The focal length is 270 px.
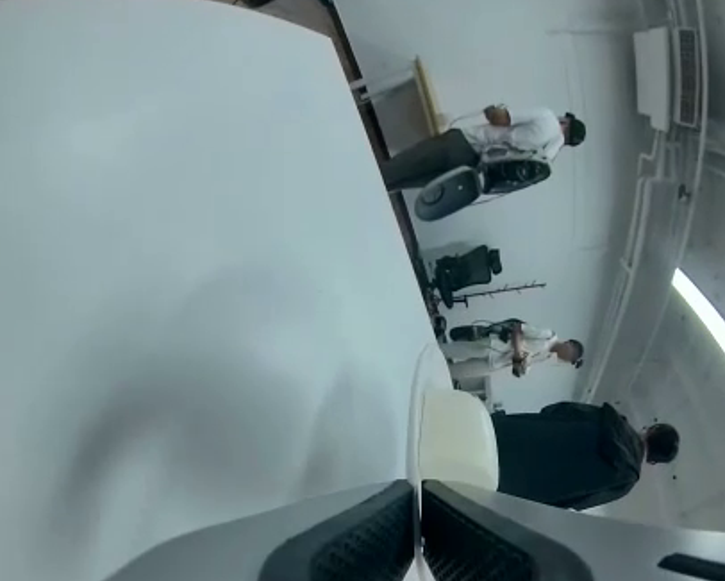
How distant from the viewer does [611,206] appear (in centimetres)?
244.4

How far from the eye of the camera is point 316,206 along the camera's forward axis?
236 millimetres

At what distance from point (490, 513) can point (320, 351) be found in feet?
0.510

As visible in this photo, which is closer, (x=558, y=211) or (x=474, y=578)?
(x=474, y=578)

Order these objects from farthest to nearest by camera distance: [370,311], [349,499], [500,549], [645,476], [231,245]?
[645,476]
[370,311]
[231,245]
[349,499]
[500,549]

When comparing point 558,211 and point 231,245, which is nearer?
point 231,245

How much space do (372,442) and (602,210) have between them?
382.6cm

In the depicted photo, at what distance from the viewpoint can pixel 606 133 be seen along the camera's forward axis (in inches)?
81.92

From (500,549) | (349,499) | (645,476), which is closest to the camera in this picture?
(500,549)

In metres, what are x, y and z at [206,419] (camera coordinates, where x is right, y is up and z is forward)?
(-0.072, -0.053, 0.106)

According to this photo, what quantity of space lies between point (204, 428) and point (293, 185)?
0.575 ft

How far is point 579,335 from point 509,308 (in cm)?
145.4

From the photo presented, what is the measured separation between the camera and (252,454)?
0.119 m

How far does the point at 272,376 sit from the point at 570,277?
163.94 inches

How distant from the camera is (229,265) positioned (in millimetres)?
143

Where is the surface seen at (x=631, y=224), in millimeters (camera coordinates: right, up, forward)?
(3030, 966, 2260)

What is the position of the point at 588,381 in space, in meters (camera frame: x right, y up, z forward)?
(4.171, -1.541, 3.724)

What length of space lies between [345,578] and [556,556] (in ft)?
0.195

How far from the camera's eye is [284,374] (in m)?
0.158

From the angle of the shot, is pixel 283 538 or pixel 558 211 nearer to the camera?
pixel 283 538

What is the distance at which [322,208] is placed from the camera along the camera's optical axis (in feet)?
0.794

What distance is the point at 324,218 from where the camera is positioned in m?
0.242

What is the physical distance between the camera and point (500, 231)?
10.218 ft
